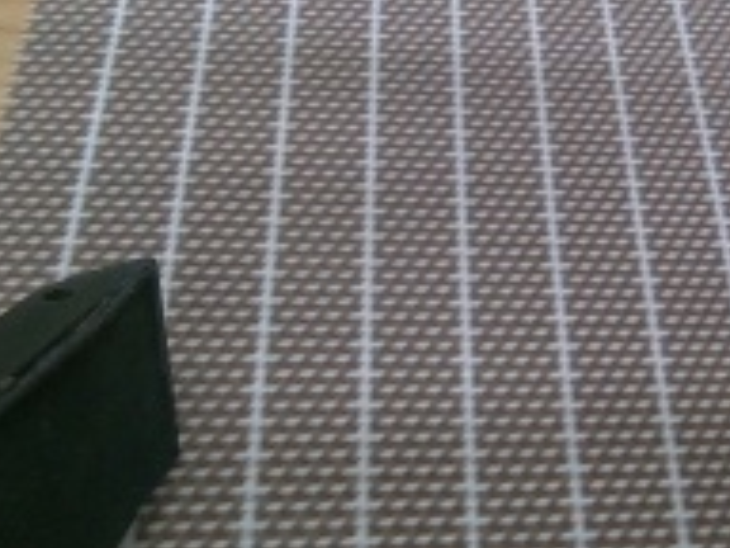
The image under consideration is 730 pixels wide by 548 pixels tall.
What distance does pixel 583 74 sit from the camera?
4.98 inches

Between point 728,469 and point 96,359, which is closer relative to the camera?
point 96,359

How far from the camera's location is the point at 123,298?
80mm

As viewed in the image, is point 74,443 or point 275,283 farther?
point 275,283

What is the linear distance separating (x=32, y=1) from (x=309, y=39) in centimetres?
4.2

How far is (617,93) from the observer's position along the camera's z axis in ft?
0.409

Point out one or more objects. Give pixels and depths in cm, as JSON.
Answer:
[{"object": "placemat", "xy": [534, 218], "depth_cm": 11.5}]

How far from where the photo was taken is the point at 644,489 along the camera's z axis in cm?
9.9

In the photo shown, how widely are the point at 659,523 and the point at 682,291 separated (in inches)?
1.26

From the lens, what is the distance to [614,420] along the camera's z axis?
0.335 feet

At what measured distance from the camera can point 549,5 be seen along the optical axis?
13.3 cm

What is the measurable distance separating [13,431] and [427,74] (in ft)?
0.268

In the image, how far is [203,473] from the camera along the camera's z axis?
0.101 metres

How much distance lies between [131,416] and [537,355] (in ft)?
0.166

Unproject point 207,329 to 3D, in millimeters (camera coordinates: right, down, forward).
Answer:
(-19, 7, 108)

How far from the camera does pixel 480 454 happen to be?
3.97 inches

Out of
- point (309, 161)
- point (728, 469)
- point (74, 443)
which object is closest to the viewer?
point (74, 443)

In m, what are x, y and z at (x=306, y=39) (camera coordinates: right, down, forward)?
(-0.009, -0.036, 0.129)
